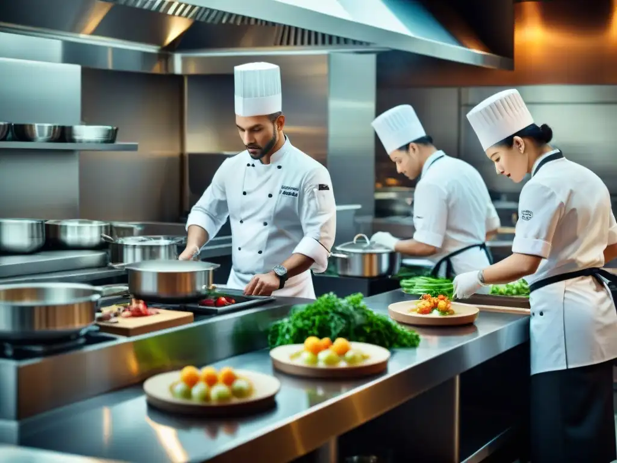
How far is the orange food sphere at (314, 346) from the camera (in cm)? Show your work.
Edge pixels: (303, 347), (323, 347)
True size ≈ 5.5 cm
Size in pixels = 323 - 303 = 20 px
Focal length ≈ 850 px
Distance from the camera = focal length · true size / size in pixels = 850 · 5.5 / 20 = 233.8 cm
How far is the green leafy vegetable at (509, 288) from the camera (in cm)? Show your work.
Edge pixels: (490, 287), (529, 287)
True size ≈ 17.0 cm
Size in pixels = 529 - 490 = 39 px
Distance from the camera = focal length · true size / size in pixels = 850 · 17.0 / 39 = 370.5 cm
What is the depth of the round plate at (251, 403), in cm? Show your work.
Edge pixels: (144, 393), (279, 389)
True size ≈ 31.2 cm
Size in pixels = √((279 - 144)² + (393 - 389)²) = 135 px
Distance from the camera = focal length · true size / size in pixels = 850 · 31.2 / 135 = 196.4 cm
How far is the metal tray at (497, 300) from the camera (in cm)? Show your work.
Edge pixels: (457, 300), (530, 305)
True size ≈ 31.0 cm
Size in pixels = √((530 - 457)² + (305 - 300)²) = 73 px
Distance from the camera = focal length · true size / size in pixels = 850 · 31.0 / 73 = 361.0 cm
